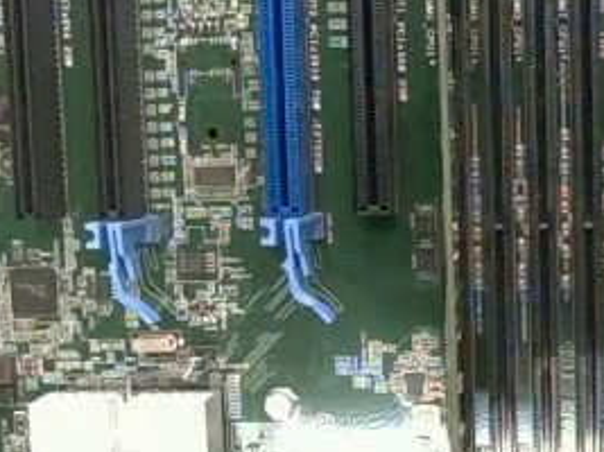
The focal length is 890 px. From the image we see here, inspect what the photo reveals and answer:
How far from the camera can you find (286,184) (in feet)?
0.693

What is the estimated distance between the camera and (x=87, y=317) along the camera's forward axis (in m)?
0.232

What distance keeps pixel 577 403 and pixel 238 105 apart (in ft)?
0.352

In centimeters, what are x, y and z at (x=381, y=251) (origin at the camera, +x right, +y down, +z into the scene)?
(1.9, 0.6, 21.2)

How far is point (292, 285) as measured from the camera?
0.659 ft

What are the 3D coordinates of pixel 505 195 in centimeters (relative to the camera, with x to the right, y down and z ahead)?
(4.7, -0.7, 20.3)

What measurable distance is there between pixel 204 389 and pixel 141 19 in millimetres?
91

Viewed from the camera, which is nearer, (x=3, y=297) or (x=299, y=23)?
(x=299, y=23)

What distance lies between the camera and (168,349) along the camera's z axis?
22.5cm

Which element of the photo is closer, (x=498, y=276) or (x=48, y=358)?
(x=498, y=276)

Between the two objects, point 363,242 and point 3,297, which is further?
point 3,297

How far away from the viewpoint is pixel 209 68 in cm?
21.9

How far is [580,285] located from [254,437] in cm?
8.8

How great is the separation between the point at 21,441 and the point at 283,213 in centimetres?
9.4

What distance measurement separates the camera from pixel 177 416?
0.219 metres

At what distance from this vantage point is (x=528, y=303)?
20.3cm

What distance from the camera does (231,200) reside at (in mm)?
220

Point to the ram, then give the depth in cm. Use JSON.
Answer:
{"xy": [453, 170], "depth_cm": 20.5}
